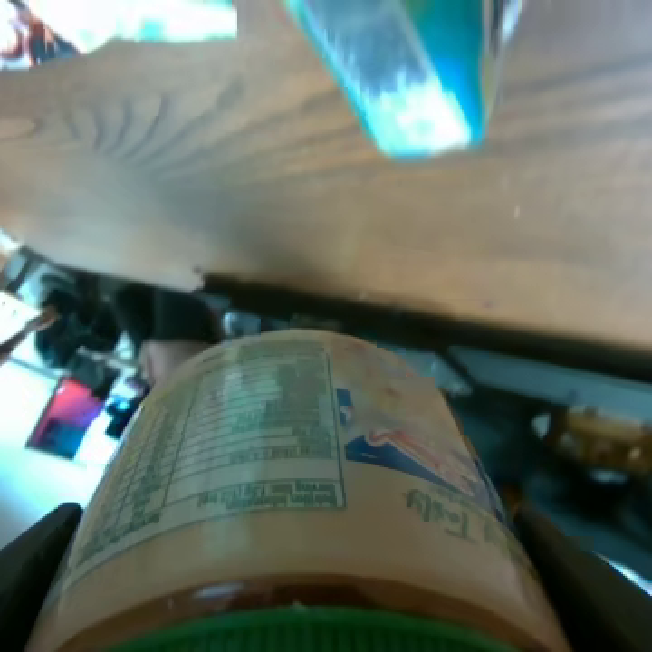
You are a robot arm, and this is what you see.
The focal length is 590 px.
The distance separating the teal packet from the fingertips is 8 cm.
